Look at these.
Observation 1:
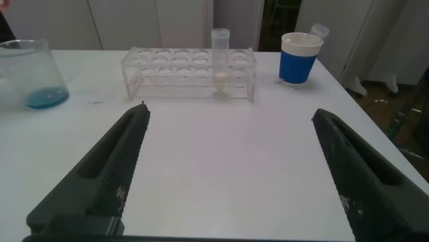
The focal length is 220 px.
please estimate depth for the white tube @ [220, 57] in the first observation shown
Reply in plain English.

Depth: 14.9 in.

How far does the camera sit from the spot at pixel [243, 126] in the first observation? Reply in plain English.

Around 14.1 in.

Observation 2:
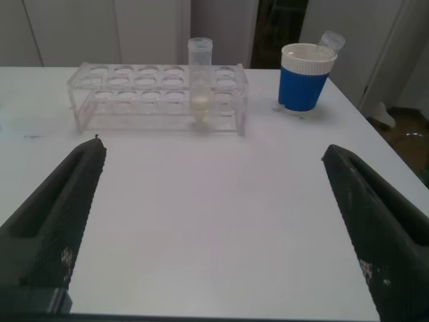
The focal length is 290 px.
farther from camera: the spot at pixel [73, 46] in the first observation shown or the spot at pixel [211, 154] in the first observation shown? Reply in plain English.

The farther one is the spot at pixel [73, 46] in the first observation shown.

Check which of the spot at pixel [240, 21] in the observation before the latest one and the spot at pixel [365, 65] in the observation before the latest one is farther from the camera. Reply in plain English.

It would be the spot at pixel [365, 65] in the observation before the latest one.

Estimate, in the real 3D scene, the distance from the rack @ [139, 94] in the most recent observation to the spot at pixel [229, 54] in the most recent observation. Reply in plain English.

Roughly 37.4 in in a straight line.

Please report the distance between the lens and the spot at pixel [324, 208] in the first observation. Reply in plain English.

The depth is 9.8 in.

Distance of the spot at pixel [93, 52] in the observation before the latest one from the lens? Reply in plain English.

It's about 23.4 in away.

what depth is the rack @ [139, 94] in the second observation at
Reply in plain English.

Somewhere near 15.2 in.

